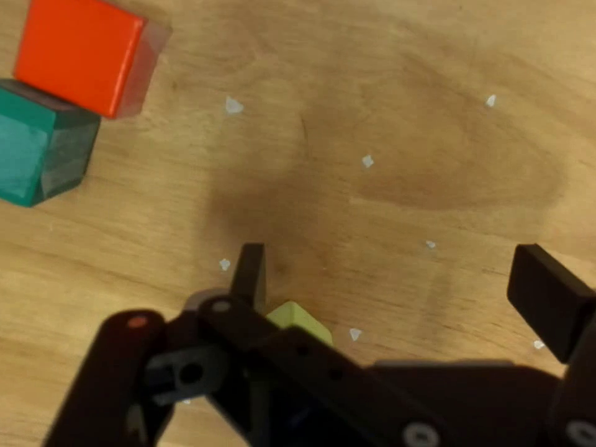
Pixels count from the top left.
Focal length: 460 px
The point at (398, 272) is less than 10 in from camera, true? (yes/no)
yes

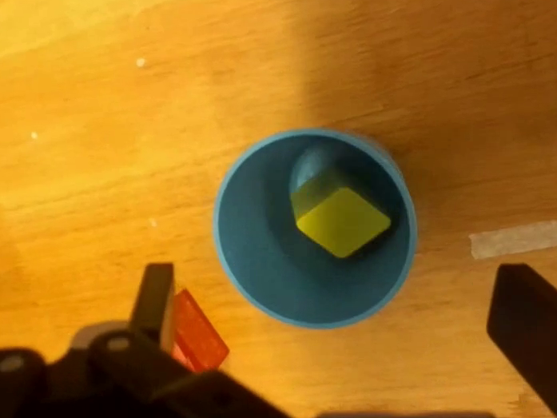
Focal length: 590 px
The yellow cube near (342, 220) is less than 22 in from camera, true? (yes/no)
yes

